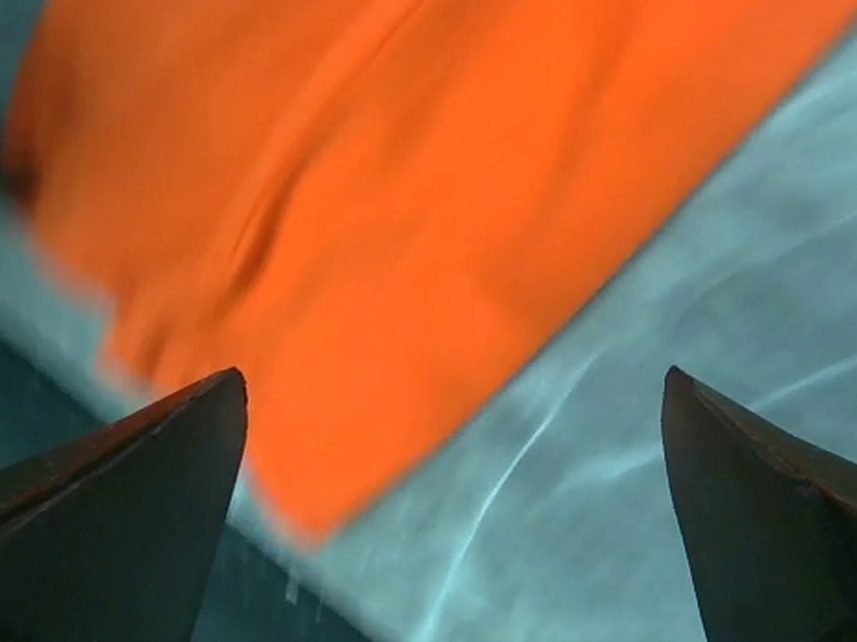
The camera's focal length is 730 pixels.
The approach depth from the fingertips to the orange cloth seen at 424,135 is about 4.0 inches.
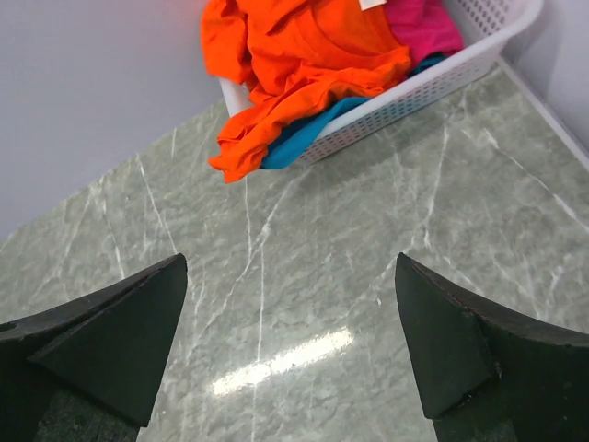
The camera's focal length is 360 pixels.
The approach depth from the fingertips to the orange shirt seen at 304,55 is about 13.7 inches.
